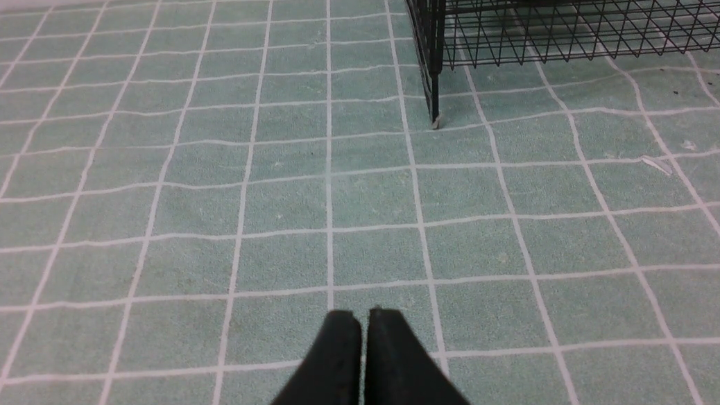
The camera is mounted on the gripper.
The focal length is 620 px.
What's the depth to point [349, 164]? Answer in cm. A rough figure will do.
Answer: approx. 37cm
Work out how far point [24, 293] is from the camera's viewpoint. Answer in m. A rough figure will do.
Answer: approx. 0.30m
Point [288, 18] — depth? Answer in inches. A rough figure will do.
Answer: approx. 20in
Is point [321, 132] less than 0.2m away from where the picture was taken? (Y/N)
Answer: N
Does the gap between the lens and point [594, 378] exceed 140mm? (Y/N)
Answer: Y
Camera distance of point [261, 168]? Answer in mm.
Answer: approx. 369mm
